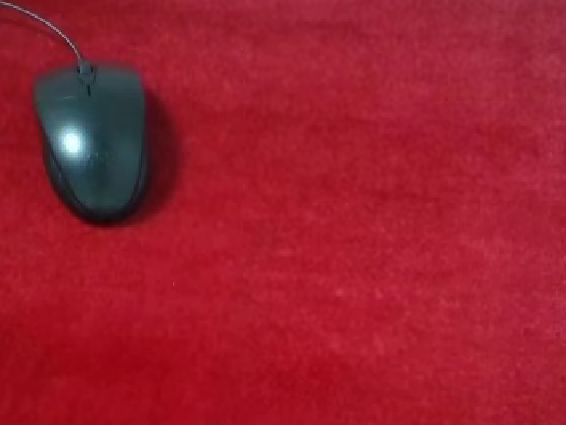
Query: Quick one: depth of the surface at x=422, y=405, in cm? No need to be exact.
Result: I'd estimate 42 cm.
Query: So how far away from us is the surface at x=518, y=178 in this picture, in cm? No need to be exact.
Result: Close to 52 cm.
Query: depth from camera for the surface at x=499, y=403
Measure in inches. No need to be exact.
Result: About 17 in from the camera.
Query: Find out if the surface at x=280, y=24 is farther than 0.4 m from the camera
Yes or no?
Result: Yes.
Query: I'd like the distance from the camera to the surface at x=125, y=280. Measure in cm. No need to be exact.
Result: About 46 cm from the camera.
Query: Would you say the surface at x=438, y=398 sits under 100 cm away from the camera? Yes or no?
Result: Yes.
